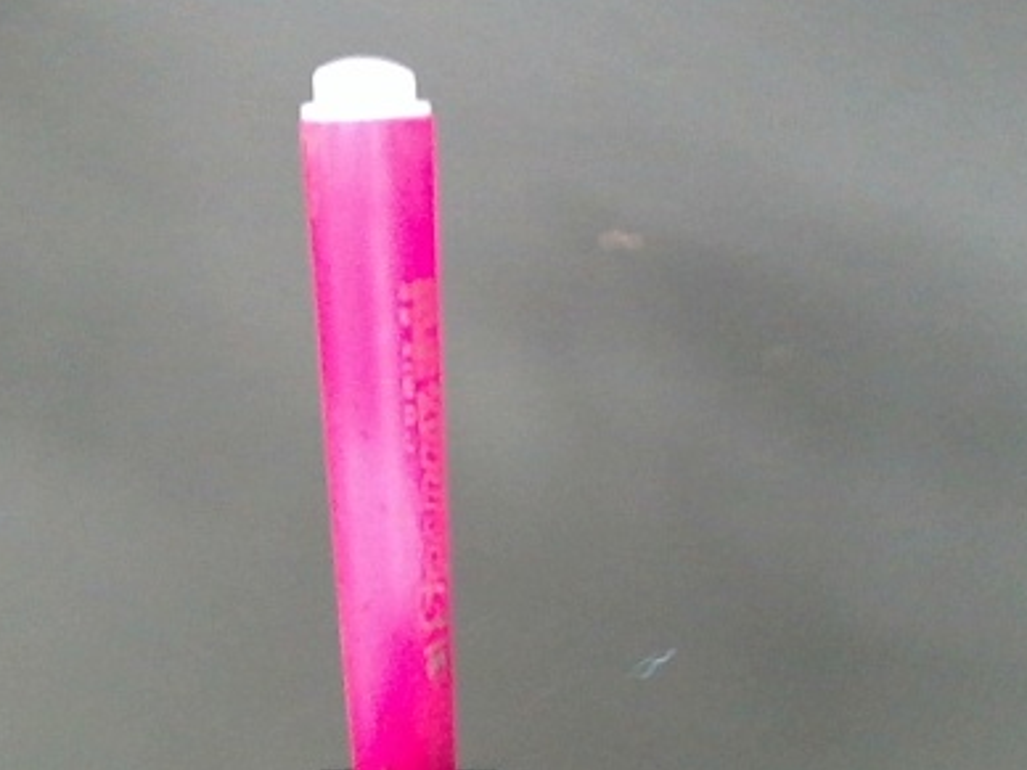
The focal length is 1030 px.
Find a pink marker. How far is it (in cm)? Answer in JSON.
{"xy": [369, 133], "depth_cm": 10.9}
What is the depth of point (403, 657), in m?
0.133
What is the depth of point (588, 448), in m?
0.304
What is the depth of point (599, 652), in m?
0.334
